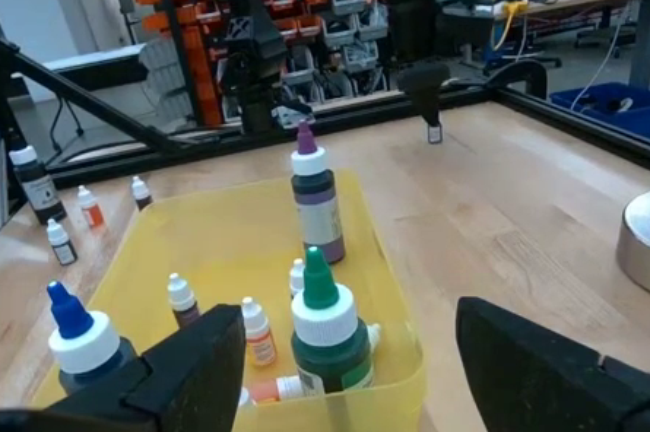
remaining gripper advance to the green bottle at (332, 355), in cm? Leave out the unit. 7.1
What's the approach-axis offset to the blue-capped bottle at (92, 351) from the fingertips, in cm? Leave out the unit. 8.2
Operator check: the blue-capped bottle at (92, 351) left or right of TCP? left
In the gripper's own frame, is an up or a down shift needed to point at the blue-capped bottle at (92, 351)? down
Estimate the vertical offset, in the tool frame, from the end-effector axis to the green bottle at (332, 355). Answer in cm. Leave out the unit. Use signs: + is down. 6.0
